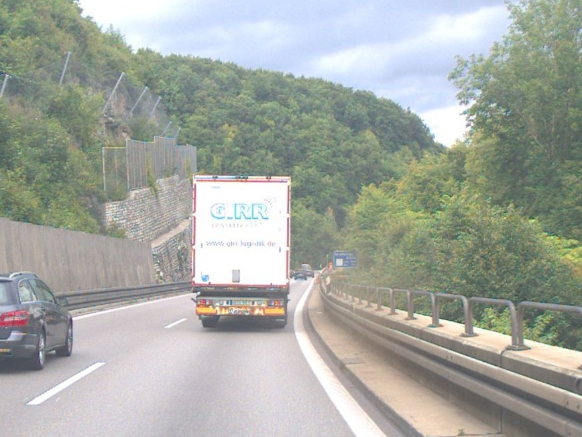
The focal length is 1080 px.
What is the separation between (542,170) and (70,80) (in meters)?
29.8

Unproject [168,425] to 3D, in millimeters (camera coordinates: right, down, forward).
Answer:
(-1236, 2000, 10834)

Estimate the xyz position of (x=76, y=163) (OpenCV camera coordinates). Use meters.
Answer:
(-12.30, -3.00, 61.83)

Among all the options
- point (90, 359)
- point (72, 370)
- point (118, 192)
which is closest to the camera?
point (72, 370)

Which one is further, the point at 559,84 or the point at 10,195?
the point at 559,84

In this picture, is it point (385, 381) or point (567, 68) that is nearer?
point (385, 381)

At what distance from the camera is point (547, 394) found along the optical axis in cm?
778

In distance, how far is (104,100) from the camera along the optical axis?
238ft

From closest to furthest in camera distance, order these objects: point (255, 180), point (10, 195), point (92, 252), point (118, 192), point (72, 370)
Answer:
1. point (72, 370)
2. point (255, 180)
3. point (10, 195)
4. point (92, 252)
5. point (118, 192)

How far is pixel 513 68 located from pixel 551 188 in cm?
1255

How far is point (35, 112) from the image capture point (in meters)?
64.0

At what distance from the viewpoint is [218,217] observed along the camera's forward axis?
27.4 meters

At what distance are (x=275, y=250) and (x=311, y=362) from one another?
8460 millimetres

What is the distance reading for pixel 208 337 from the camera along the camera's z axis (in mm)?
25956

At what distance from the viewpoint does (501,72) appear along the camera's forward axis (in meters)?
65.9

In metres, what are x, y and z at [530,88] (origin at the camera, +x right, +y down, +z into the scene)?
(12.80, -6.60, 59.10)

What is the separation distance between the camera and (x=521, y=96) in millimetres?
65699

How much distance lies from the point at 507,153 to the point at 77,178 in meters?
28.5

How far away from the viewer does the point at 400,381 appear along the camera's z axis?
1439cm

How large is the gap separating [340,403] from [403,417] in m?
2.16

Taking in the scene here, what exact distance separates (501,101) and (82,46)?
29450 millimetres

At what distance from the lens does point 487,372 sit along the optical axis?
978 cm

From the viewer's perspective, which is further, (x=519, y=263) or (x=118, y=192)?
(x=118, y=192)
